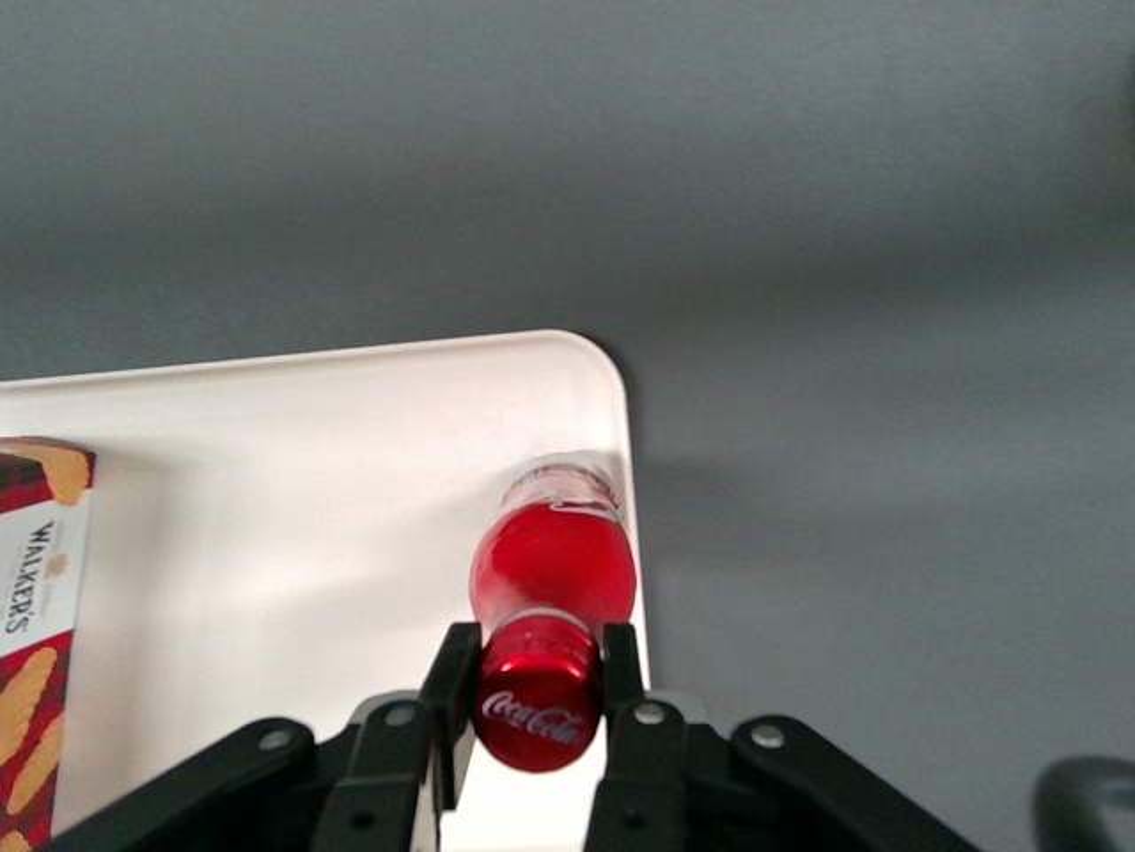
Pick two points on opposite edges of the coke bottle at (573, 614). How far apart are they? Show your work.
Physical span ≈ 4.1 cm
Edge pixels: (476, 614), (628, 614)
Span in the image = 628 − 476 = 152 px
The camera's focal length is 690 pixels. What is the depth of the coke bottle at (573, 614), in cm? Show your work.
Depth = focal length × physical span / span in the image = 690 × 4.1 / 152 = 18.6 cm
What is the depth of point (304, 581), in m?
0.34
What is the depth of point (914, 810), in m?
0.09
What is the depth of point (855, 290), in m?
0.33
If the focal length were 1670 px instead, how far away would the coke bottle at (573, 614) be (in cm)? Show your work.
Depth = focal length × physical span / span in the image = 1670 × 4.1 / 152 = 45.0 cm
